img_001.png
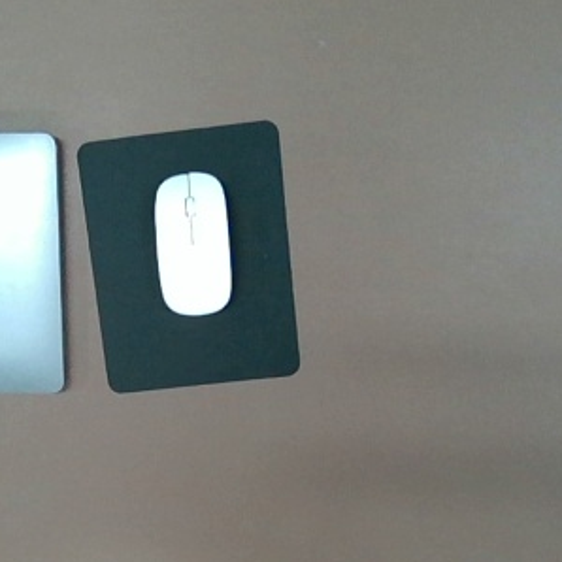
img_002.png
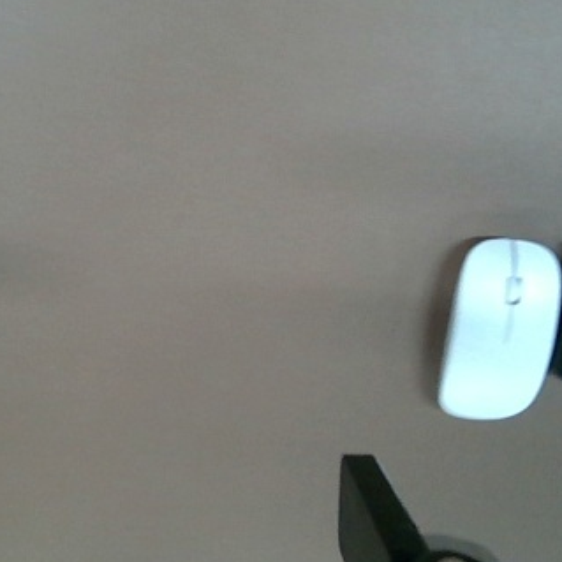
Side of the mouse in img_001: left.
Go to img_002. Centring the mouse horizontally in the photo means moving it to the left.
